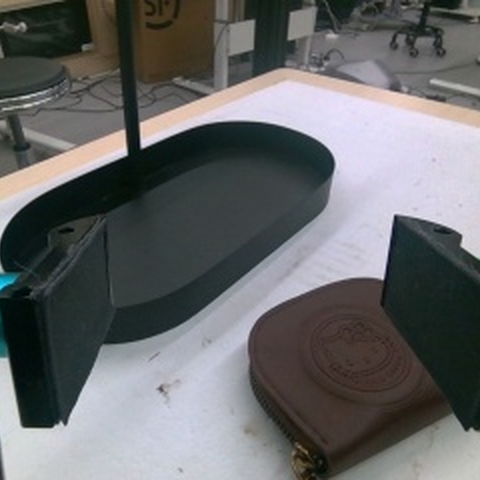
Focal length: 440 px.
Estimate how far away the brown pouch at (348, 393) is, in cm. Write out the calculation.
Actual span ≈ 8.5 cm
Edges: (298, 297), (379, 451)
Span in pixels = √((379 - 298)² + (451 - 297)²) = 174 px
Distance from the camera = focal length · actual span / span in pixels = 440 · 8.5 / 174 = 21.5 cm
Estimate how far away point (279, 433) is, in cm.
21.3
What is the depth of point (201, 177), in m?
0.413
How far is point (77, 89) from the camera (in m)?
2.513
